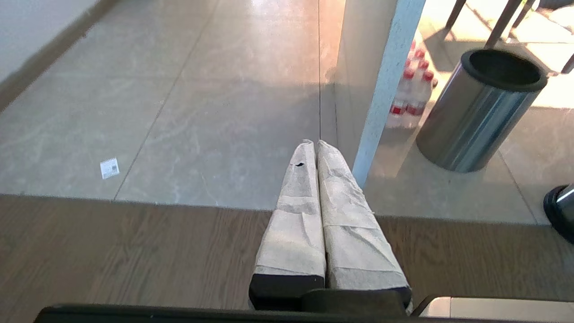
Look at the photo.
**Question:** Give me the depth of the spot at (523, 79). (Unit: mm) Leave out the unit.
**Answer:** 806

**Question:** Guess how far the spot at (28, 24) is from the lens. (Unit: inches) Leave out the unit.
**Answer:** 49.5

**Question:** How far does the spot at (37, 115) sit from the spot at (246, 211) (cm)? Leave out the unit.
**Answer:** 96.2

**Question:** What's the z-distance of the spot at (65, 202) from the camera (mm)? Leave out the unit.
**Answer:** 889

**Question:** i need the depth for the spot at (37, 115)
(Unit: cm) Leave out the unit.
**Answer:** 114.2

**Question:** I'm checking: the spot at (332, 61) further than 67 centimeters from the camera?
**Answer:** Yep.

